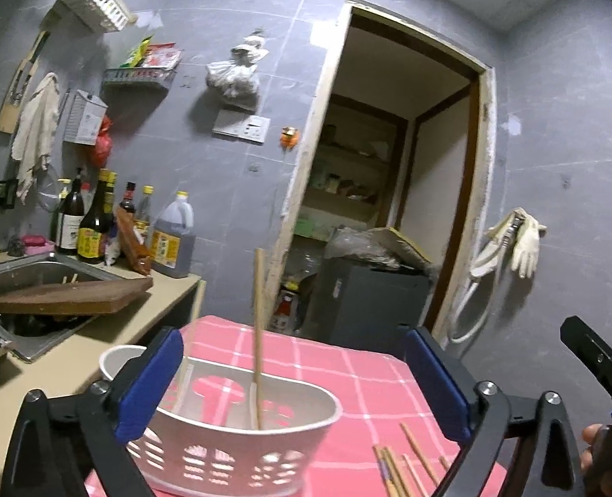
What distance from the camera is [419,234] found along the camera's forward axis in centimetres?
166.0

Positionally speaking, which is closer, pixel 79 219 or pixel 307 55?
pixel 79 219

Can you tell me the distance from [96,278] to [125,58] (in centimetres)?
81.5

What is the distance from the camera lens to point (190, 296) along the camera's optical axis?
2.707ft

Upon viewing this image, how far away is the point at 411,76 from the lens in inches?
59.77

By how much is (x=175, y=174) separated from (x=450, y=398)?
900 mm

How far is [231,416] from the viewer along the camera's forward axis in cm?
21.4

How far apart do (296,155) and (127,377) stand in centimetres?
83.2

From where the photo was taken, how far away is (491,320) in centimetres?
84.8

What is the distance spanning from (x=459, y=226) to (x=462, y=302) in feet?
1.154

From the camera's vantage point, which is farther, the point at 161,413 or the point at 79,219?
the point at 79,219

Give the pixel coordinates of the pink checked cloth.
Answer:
(361, 380)

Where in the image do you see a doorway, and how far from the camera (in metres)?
(379,202), 2.183 metres

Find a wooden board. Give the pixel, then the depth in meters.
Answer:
(64, 300), 0.295 meters

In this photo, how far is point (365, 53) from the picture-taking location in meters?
1.437

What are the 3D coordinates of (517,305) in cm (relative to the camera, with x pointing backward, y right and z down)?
(-73.7, 75.4, 19.8)

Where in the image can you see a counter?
[46, 375]

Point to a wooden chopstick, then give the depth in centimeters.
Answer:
[259, 335], 22.1 centimeters

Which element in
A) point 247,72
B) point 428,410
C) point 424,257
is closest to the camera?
point 428,410

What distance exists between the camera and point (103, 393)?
57 millimetres

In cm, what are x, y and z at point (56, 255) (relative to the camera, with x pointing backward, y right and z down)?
(-53.4, -71.0, 1.6)

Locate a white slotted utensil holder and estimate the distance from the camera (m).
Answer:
[241,451], 0.144 m

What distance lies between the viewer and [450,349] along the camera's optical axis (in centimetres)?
95.5
